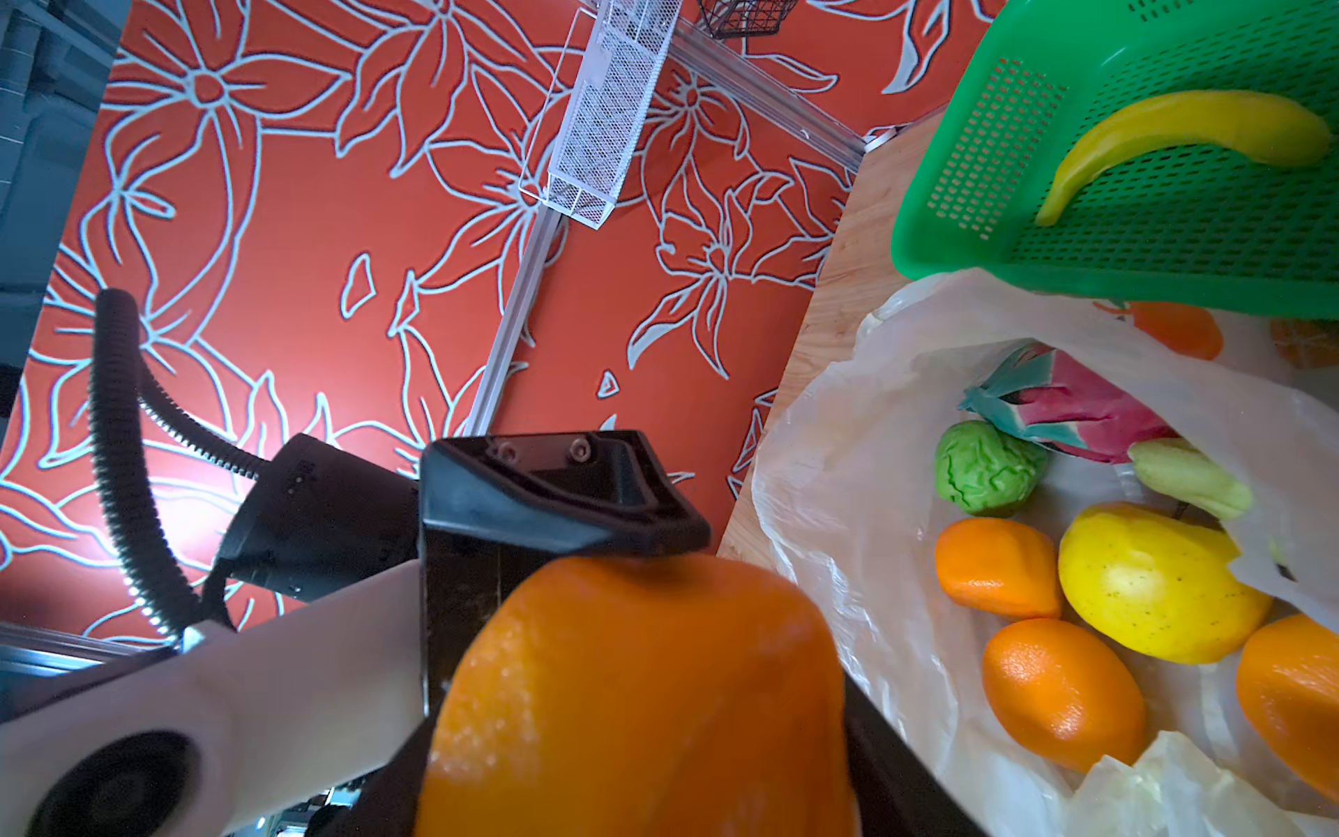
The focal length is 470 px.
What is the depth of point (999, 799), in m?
0.243
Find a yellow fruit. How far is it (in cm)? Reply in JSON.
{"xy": [1151, 585], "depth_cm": 23.1}
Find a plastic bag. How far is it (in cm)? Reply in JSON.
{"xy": [853, 515], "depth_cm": 34.7}
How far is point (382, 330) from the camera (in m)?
0.651
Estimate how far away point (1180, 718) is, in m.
0.250
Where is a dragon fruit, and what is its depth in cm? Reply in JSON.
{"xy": [1043, 396], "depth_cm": 29.5}
